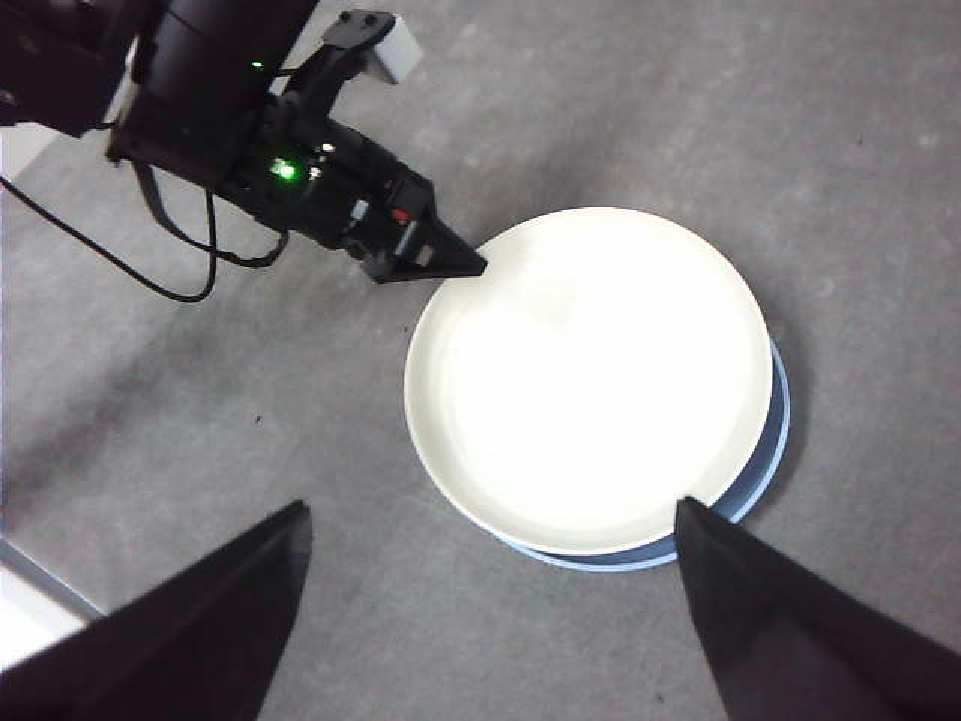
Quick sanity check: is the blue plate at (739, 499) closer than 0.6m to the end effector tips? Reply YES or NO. YES.
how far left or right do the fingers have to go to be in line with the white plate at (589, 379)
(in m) Right by 0.058m.
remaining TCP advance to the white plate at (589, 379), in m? 0.269m.
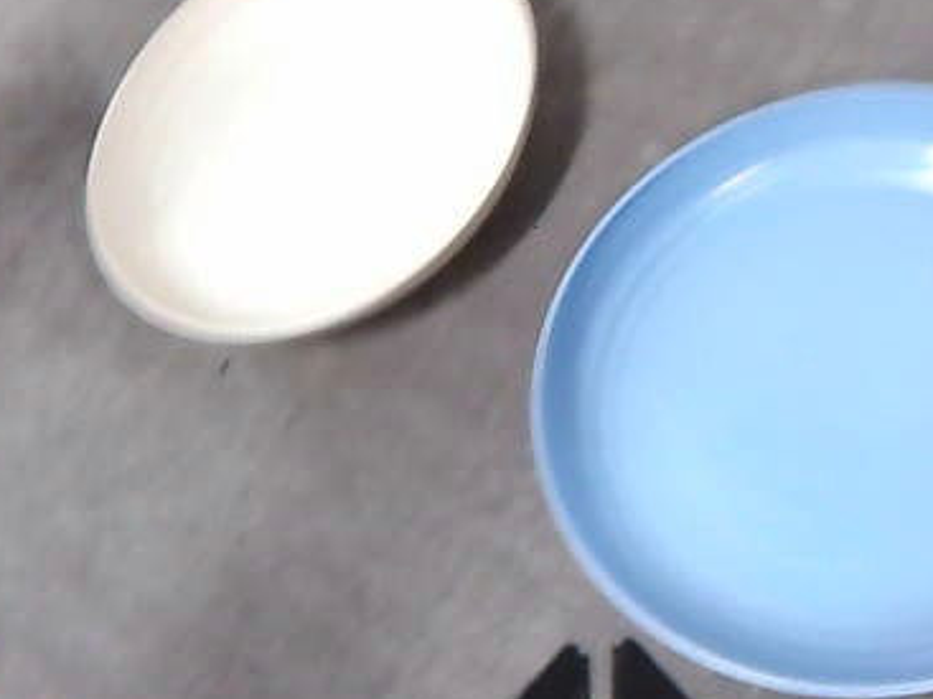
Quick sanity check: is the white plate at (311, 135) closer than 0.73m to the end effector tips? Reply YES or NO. YES.
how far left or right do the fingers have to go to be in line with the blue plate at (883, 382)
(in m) Right by 0.090m.
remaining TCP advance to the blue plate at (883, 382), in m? 0.234m.
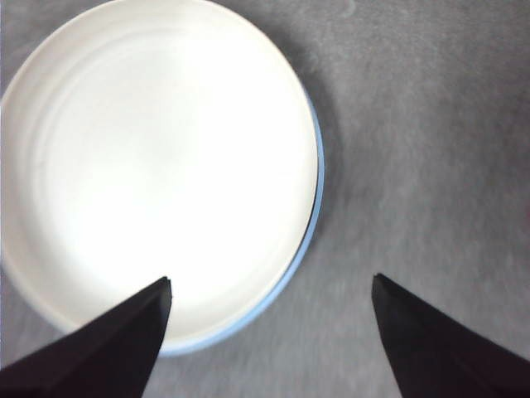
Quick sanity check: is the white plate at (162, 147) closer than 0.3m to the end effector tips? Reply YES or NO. YES.
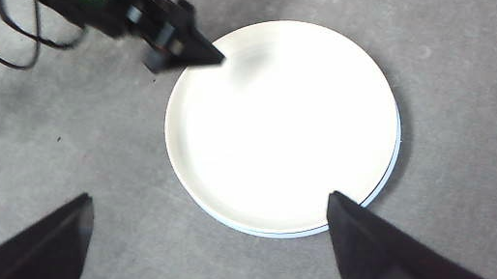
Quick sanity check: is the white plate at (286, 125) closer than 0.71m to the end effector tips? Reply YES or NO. YES.
